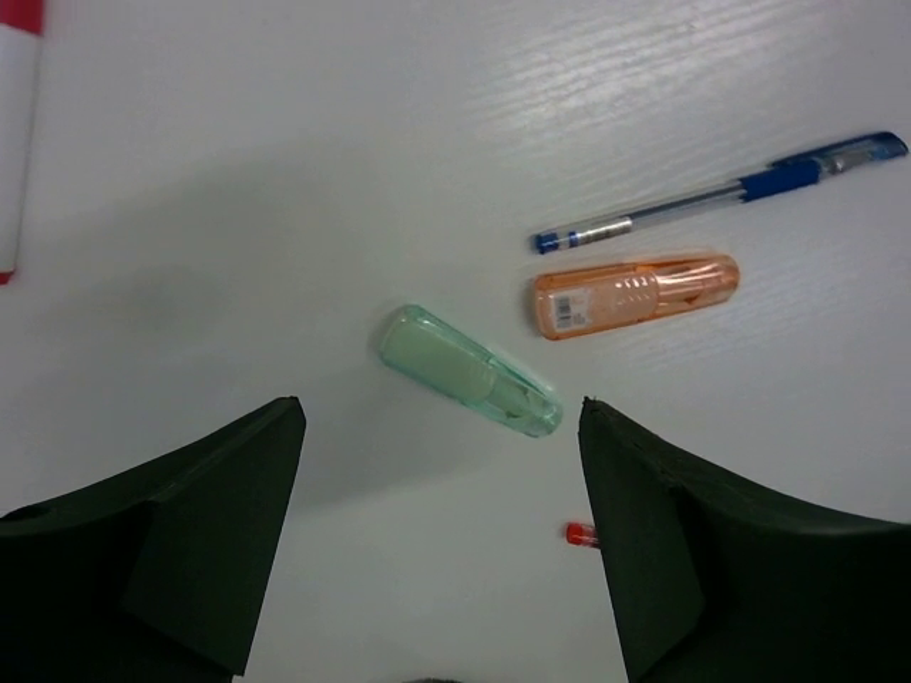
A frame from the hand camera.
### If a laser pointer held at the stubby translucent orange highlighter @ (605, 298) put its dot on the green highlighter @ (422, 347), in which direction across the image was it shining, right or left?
left

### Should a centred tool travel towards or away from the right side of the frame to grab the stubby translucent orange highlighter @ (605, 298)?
towards

